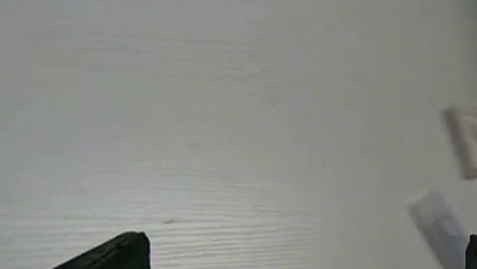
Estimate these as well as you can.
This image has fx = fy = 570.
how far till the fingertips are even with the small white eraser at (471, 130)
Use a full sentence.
The small white eraser at (471, 130) lies ahead of the gripper tips, along the gripper axis, by 0.217m.

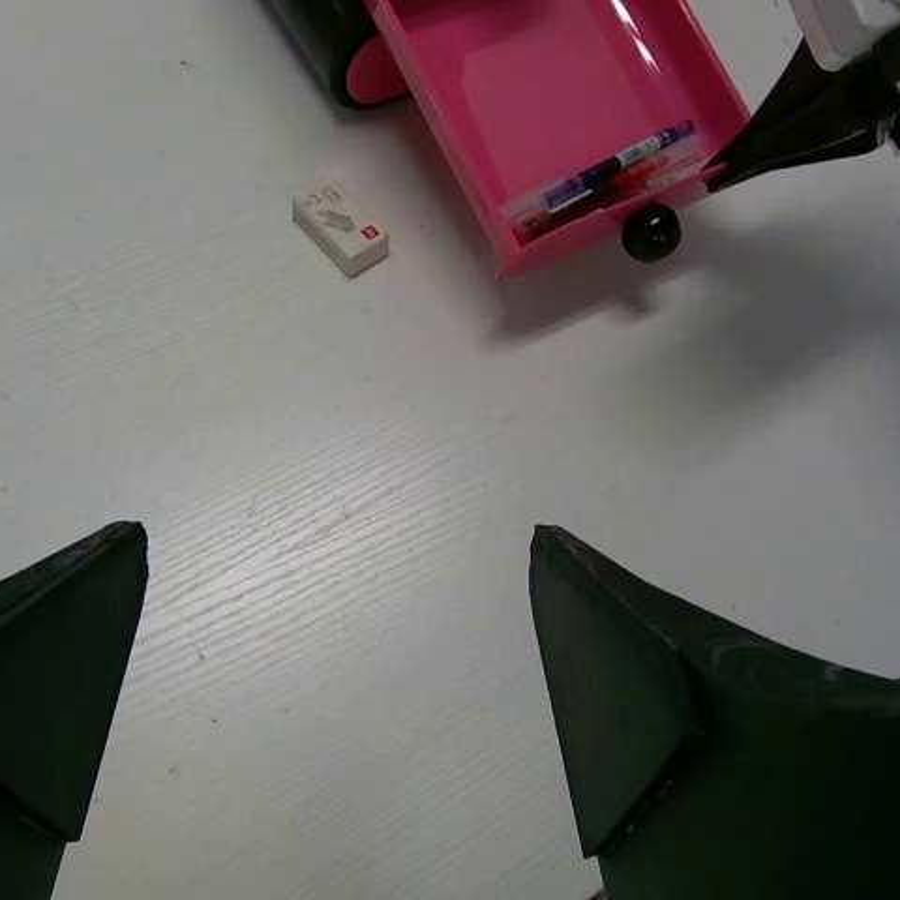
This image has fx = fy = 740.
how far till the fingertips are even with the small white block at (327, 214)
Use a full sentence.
The small white block at (327, 214) lies ahead of the gripper tips, along the gripper axis, by 0.294m.

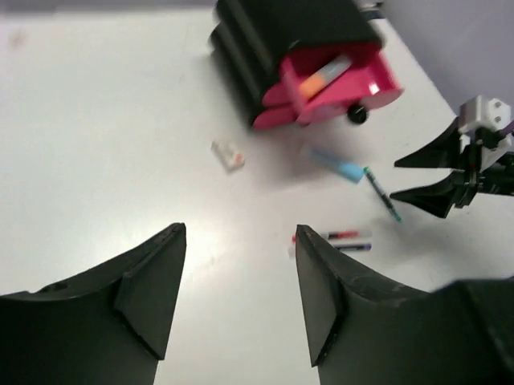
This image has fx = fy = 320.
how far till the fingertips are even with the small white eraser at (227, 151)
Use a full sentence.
The small white eraser at (227, 151) lies ahead of the gripper tips, along the gripper axis, by 0.287m.

